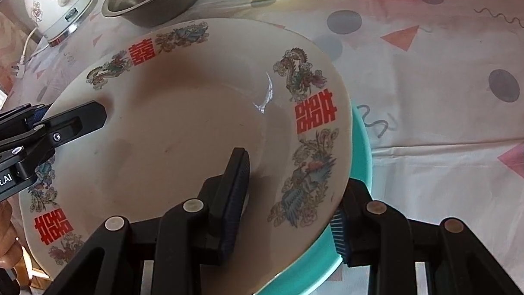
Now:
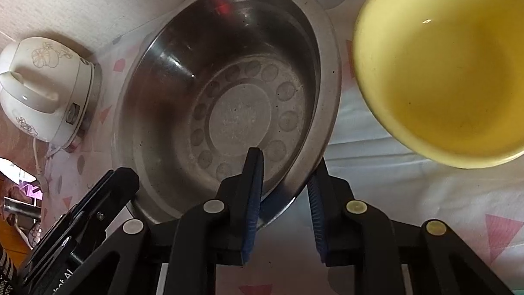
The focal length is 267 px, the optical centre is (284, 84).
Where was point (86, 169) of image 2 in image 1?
[66, 47]
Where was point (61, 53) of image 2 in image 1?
out of view
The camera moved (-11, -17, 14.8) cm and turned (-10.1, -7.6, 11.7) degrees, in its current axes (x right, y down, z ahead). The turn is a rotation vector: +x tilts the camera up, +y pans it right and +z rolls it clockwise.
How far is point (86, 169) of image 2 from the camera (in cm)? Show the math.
In image 1: (66, 47)
Lens distortion: too large to triangulate
Depth ≈ 26.4 cm
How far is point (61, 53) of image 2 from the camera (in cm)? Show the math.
In image 1: out of view, so can't triangulate
Depth ≈ 27.9 cm
